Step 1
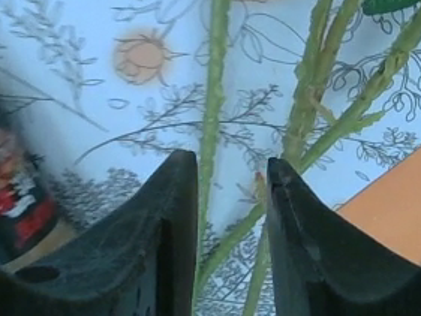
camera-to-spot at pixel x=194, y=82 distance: 205 millimeters
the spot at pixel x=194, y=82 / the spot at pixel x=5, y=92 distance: 76 millimeters
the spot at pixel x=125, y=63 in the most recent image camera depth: 207 millimeters
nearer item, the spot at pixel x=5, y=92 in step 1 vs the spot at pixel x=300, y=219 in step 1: the spot at pixel x=300, y=219 in step 1
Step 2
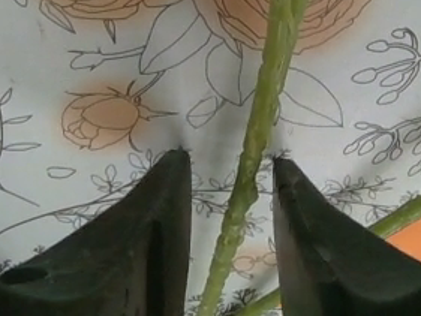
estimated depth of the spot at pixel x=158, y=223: 98 millimeters
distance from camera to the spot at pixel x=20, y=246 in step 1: 219 millimeters
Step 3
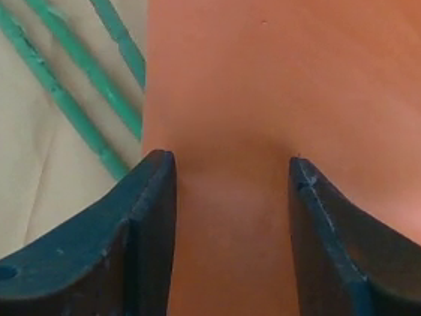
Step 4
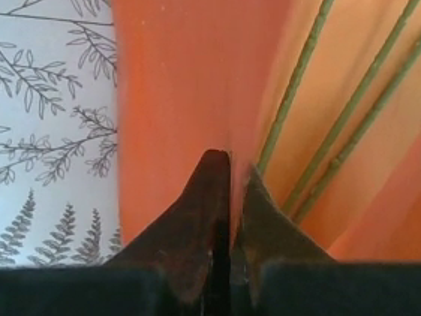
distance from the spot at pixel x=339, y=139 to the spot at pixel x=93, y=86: 149 millimeters
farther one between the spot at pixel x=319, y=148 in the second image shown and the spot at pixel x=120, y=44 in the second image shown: the spot at pixel x=319, y=148 in the second image shown
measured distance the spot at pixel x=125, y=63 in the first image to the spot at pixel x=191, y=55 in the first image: 25 millimeters
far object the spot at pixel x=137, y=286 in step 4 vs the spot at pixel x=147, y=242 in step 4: the spot at pixel x=147, y=242 in step 4
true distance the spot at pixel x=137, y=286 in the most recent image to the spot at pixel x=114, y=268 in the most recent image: 2 millimeters
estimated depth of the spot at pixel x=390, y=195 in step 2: 168 millimeters
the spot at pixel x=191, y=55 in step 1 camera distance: 200 millimeters
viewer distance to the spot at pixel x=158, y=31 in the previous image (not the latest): 159 millimeters
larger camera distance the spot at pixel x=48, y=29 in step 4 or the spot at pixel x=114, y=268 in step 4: the spot at pixel x=48, y=29 in step 4
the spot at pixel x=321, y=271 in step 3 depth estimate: 93 millimeters
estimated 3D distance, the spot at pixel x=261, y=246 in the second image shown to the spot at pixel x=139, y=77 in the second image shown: 69 millimeters
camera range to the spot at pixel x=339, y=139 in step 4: 328 millimeters
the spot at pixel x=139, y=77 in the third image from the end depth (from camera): 136 millimeters
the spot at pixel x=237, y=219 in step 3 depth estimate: 164 millimeters
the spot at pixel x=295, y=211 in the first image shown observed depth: 103 millimeters
